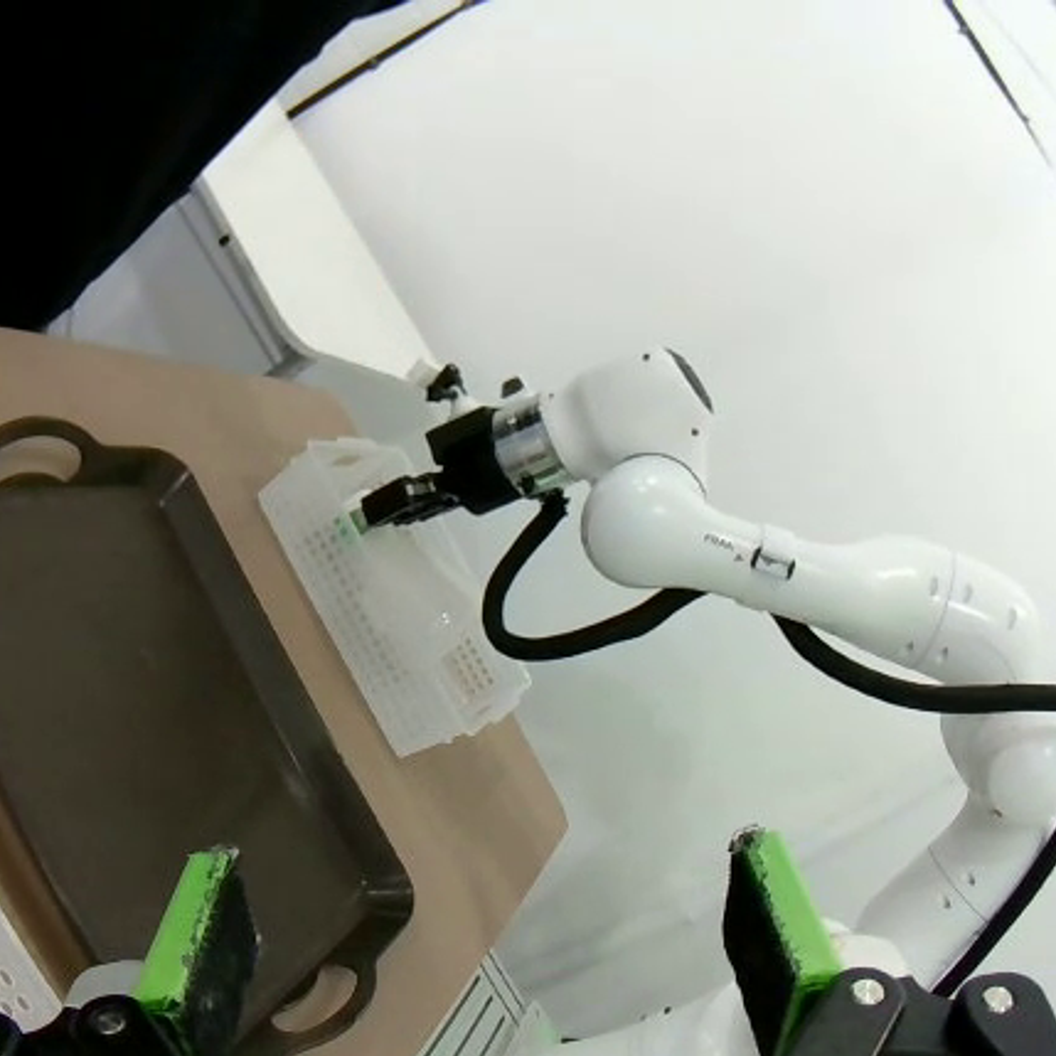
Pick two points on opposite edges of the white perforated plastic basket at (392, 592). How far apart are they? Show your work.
Real span ≈ 27.5 cm
Edge pixels: (312, 443), (471, 732)
Span in the image = √((471 − 312)² + (732 − 443)²) = 330 px
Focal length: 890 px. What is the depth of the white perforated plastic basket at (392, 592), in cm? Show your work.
Distance from the camera = focal length × real span / span in the image = 890 × 27.5 / 330 = 74.2 cm
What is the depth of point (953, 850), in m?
0.601
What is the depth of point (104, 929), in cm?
40.8
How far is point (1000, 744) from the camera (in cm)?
56.0
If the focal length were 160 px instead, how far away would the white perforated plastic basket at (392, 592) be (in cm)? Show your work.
Distance from the camera = focal length × real span / span in the image = 160 × 27.5 / 330 = 13.3 cm
